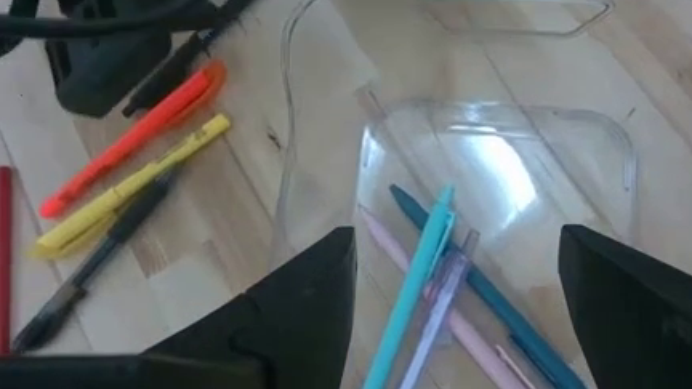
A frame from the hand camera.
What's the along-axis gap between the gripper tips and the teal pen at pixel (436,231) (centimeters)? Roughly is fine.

13

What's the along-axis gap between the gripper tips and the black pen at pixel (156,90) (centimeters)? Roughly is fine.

21

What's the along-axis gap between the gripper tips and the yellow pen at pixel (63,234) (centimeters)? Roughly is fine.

16

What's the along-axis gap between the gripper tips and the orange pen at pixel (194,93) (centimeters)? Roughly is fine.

21

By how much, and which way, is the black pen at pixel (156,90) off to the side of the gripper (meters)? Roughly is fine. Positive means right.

-0.16

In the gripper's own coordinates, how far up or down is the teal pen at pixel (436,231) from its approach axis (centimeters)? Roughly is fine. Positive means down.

7

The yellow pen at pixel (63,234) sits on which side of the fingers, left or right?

left

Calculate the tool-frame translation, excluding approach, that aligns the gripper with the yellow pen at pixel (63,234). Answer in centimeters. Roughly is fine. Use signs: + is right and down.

(-21, 9)

